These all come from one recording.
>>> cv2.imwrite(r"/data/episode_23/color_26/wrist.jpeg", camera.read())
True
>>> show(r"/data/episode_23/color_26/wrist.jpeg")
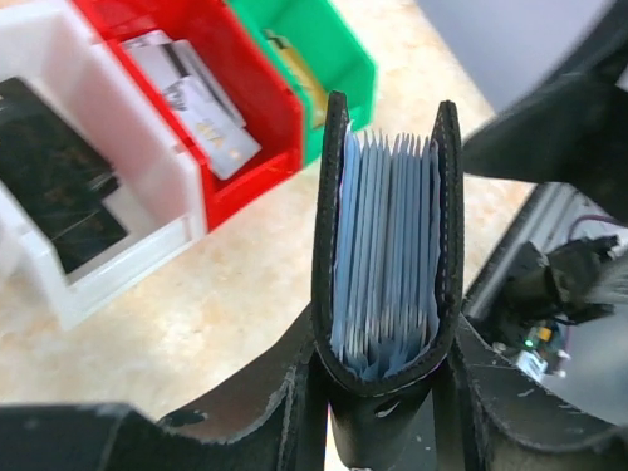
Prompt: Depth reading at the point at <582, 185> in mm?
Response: 238

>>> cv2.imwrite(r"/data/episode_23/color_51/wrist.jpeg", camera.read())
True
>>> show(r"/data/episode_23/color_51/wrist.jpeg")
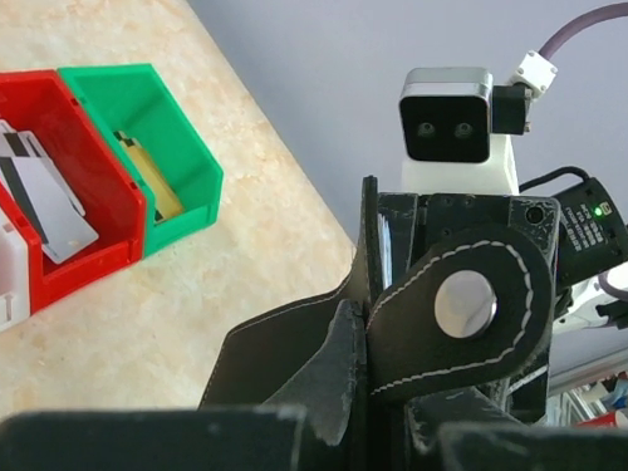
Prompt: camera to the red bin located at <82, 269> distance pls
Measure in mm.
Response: 479

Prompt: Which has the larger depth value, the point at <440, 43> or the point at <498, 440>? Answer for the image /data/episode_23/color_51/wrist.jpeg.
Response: point at <440, 43>

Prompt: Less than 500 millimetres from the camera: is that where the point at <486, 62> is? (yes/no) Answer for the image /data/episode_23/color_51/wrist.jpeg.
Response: No

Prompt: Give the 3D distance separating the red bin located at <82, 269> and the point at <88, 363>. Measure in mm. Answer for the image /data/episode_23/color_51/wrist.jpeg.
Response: 82

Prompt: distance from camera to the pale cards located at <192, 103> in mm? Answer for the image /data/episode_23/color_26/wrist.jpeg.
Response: 470

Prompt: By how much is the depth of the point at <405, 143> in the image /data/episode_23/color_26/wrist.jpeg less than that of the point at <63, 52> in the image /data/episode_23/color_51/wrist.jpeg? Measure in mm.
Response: 523

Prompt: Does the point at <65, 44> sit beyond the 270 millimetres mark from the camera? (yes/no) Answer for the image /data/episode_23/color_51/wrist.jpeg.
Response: Yes

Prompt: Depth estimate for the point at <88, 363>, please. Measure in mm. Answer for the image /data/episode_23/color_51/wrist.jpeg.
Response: 489

